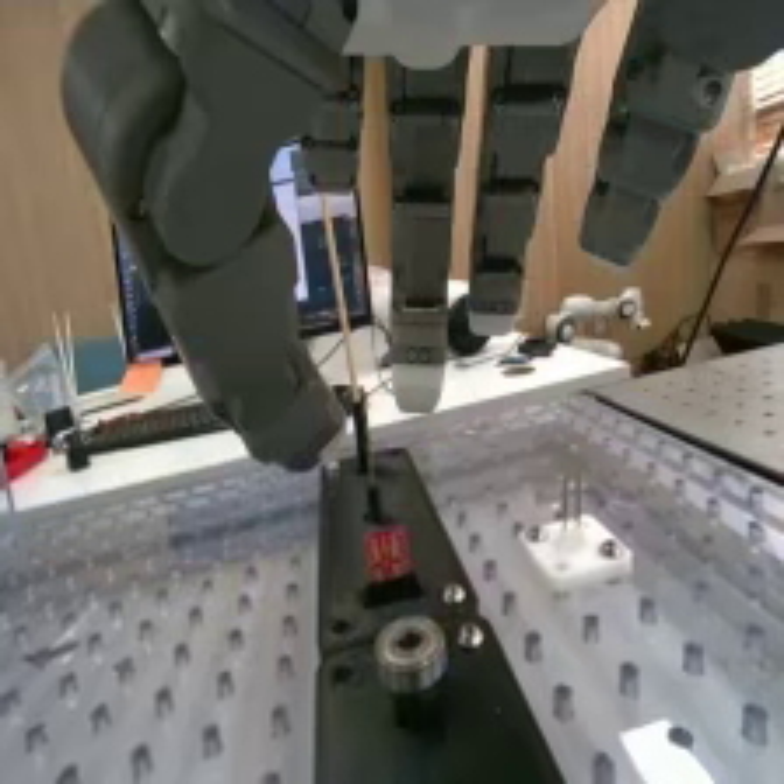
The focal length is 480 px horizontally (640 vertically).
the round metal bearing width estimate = 23 mm.
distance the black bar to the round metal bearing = 27 mm.
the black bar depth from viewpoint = 148 mm.
